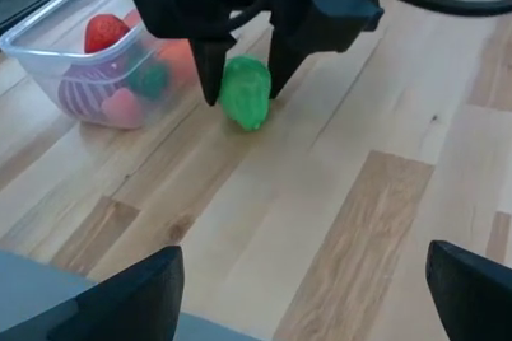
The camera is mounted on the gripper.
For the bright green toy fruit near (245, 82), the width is 3.9cm.
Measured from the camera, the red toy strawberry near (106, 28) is 37.2cm away.
